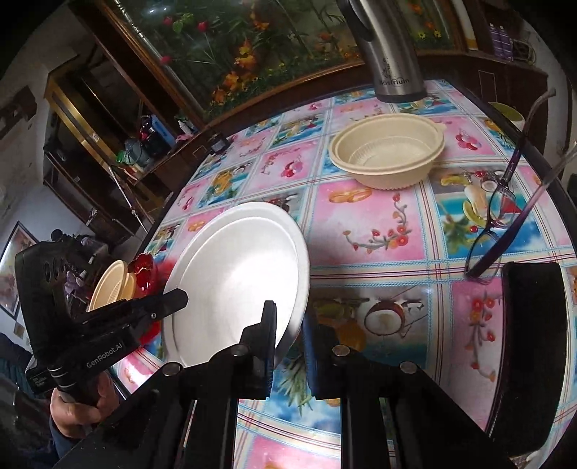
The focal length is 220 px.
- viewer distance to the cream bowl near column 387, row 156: 27 cm
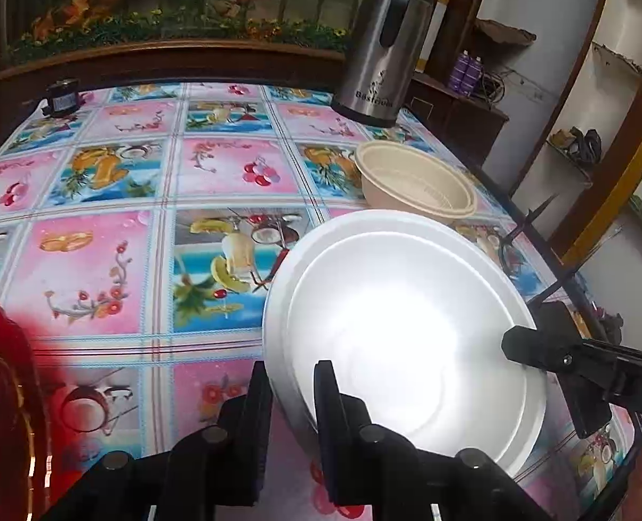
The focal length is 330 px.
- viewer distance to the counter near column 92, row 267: 21 cm
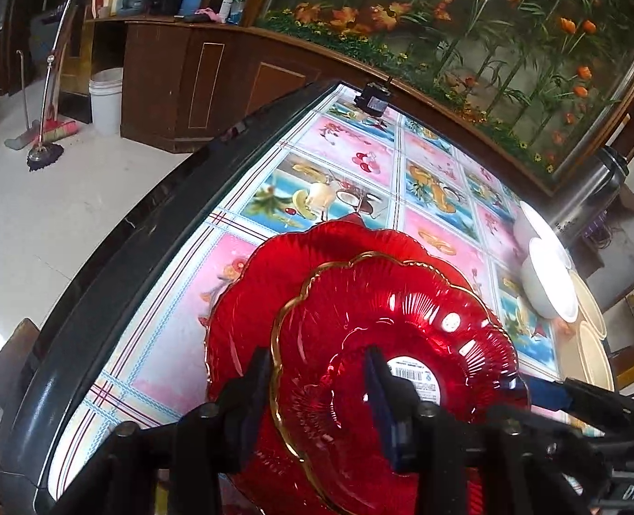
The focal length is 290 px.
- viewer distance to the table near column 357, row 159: 36 cm
